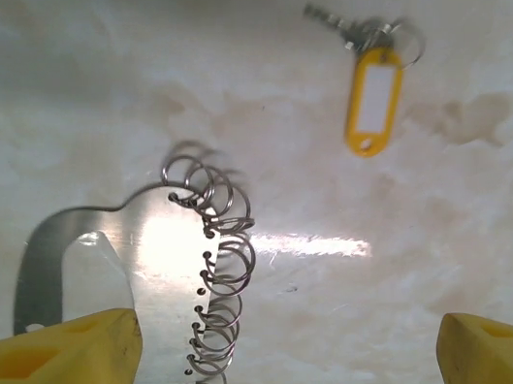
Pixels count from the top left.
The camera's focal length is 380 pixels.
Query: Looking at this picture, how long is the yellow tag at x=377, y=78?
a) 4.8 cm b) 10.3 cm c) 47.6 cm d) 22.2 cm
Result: a)
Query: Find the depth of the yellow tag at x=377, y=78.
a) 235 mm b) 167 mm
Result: b)
